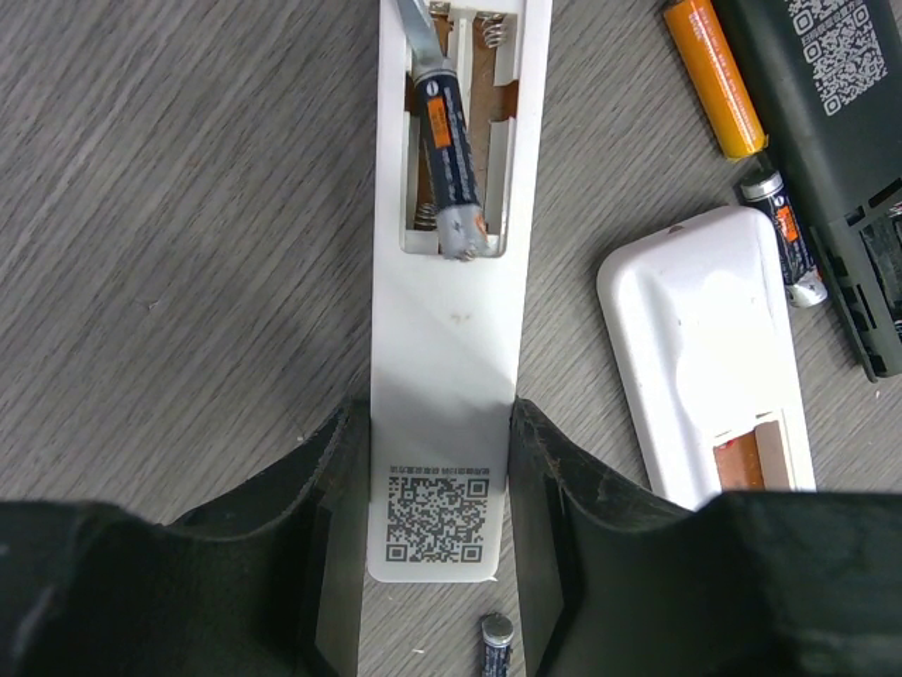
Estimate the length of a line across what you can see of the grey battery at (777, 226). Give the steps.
Real size ≈ 4.3 cm
Edge pixels: (755, 171), (809, 306)
Apparent size = √((809 - 755)² + (306 - 171)²) = 145 px
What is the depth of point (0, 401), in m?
0.134
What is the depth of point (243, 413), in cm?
14.7
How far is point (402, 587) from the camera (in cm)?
17.2
